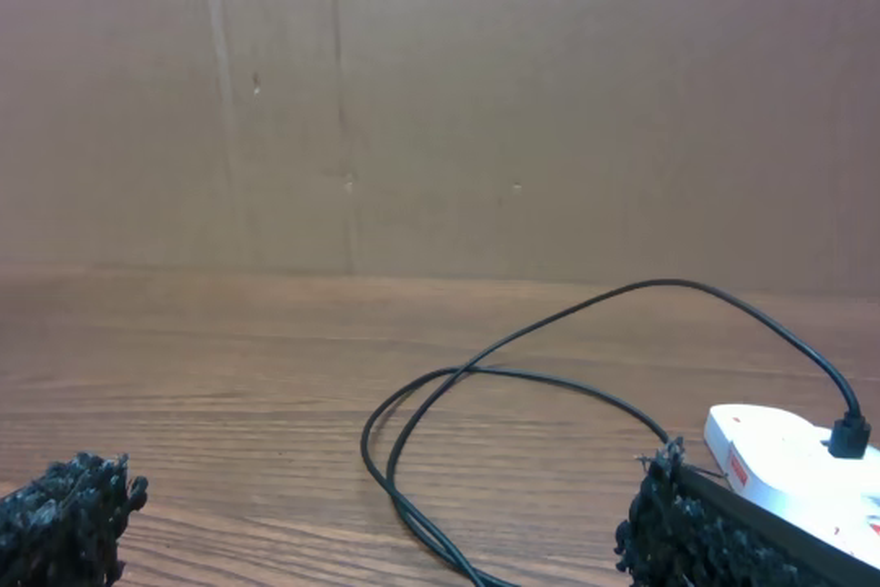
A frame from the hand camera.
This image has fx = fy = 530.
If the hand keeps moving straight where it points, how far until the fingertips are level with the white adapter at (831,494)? around 11.9 centimetres
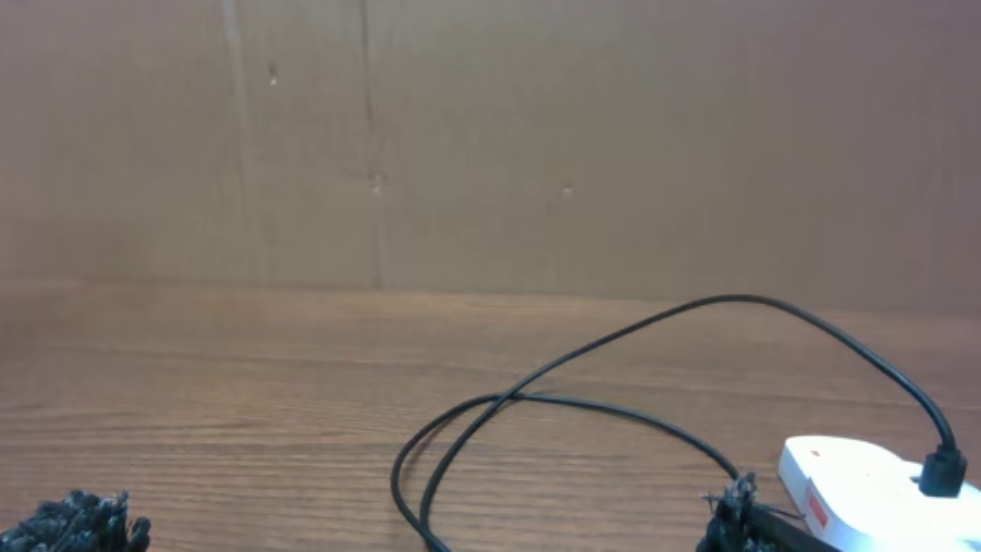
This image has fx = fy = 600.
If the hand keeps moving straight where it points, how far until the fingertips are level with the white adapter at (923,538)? around 11.9 centimetres
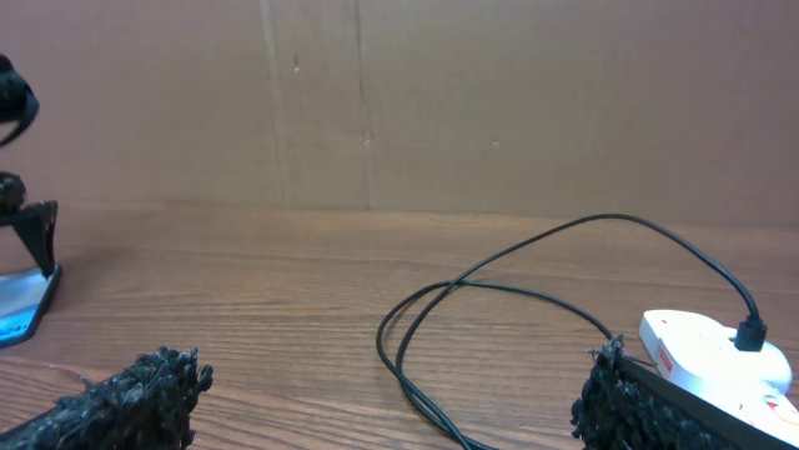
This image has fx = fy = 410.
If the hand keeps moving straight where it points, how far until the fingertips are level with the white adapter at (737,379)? around 11.9 centimetres
